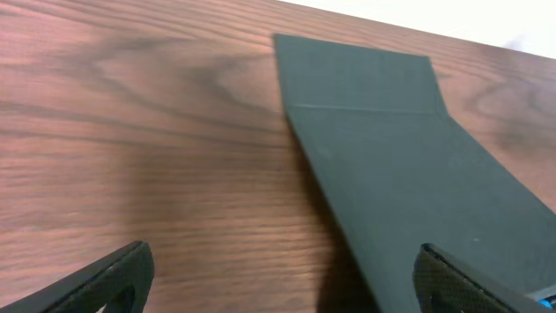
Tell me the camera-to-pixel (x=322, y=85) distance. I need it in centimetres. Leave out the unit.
26.8

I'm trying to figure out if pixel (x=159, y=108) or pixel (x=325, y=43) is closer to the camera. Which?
pixel (x=159, y=108)

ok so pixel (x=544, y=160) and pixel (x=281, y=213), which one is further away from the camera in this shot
pixel (x=544, y=160)

